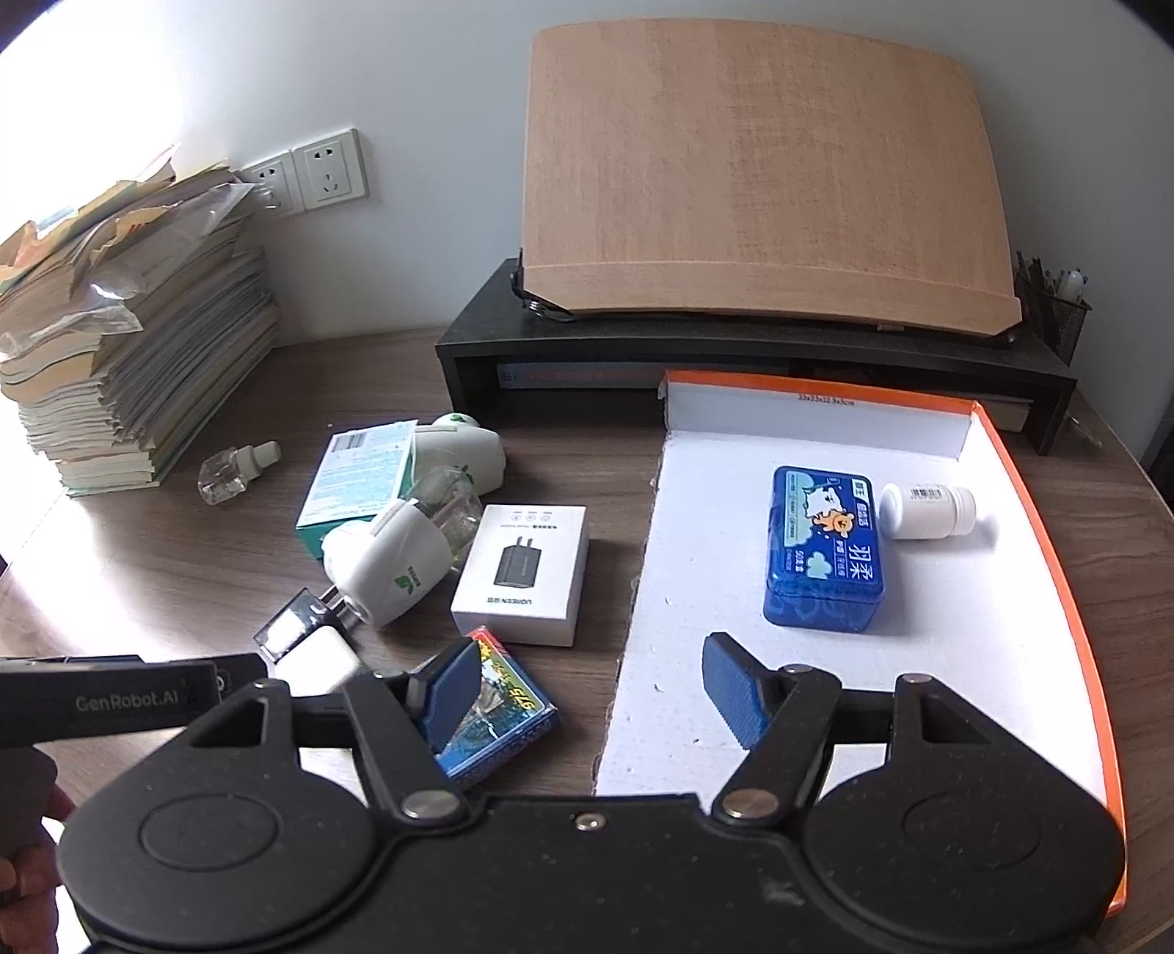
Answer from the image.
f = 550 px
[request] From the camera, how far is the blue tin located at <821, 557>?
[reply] 24.7 cm
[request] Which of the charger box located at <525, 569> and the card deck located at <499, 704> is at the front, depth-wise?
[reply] the card deck
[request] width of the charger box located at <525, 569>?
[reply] 6.1 cm
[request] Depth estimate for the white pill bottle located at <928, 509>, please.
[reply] 26.8 cm
